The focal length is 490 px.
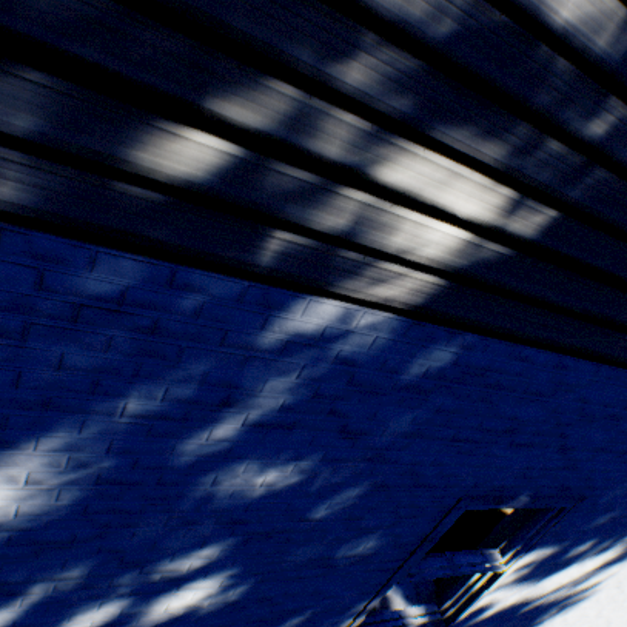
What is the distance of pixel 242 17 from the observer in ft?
3.07

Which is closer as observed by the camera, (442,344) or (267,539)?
(442,344)

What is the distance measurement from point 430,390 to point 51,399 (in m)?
1.20

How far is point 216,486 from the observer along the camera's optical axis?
1854 millimetres

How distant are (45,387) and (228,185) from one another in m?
0.74

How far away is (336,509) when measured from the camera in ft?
7.14

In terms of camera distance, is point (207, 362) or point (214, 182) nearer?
point (214, 182)

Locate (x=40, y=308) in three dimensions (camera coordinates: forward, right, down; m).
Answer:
(1.24, -0.63, -0.02)

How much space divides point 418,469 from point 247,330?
1.15 metres

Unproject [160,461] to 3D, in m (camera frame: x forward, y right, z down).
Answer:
(1.70, -0.48, 0.47)

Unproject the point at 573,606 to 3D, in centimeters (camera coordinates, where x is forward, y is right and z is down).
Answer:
(434, 235, 263)

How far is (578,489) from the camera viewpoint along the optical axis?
276 centimetres

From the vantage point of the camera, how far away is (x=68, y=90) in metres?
0.96

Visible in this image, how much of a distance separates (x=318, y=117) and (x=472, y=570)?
9.84 feet

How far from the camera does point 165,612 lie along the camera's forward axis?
2340 mm

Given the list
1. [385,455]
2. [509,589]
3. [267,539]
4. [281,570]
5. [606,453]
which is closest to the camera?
[385,455]

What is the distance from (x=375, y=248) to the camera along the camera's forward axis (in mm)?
1349

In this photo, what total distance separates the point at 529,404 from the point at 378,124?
1.47 m

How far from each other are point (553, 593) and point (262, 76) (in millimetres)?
4500

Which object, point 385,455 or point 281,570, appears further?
point 281,570

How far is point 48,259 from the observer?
1170 mm

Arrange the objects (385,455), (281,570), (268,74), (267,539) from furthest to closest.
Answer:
(281,570) > (267,539) > (385,455) > (268,74)

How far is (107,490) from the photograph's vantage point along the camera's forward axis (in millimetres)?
1721
